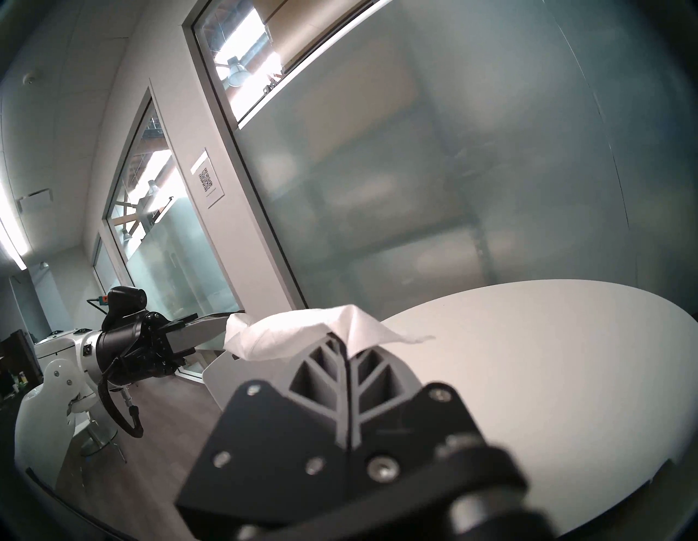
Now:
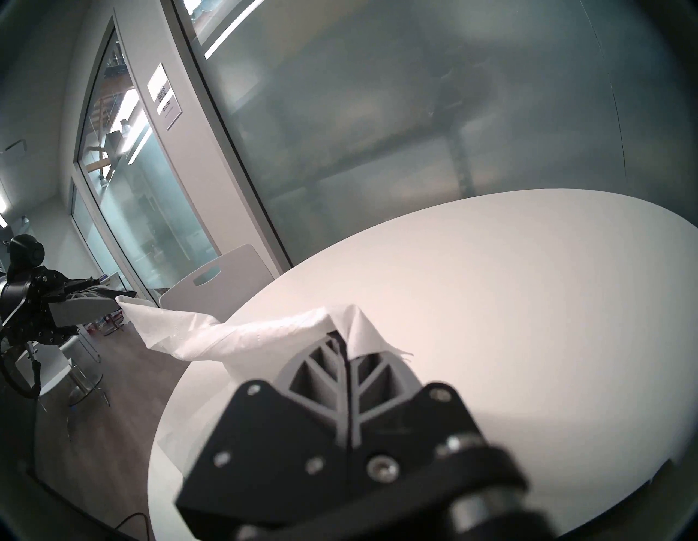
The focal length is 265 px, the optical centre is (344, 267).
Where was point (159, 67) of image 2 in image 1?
[204, 152]
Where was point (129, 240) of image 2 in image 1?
[153, 298]
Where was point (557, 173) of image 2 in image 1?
[570, 258]
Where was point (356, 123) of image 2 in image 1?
[386, 215]
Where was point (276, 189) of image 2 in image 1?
[309, 266]
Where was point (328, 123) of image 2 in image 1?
[361, 214]
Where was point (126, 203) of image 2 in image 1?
[154, 263]
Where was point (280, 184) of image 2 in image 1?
[314, 262]
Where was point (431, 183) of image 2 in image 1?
[455, 267]
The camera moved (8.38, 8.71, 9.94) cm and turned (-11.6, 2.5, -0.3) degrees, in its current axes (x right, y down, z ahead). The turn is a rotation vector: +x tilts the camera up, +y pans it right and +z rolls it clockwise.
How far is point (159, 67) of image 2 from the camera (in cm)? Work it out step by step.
Match in image 1: (204, 152)
Lens distortion: too large to triangulate
Depth ~ 107.7 cm
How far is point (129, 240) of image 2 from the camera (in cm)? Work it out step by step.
Match in image 1: (153, 298)
Lens distortion: too large to triangulate
Depth ~ 299.1 cm
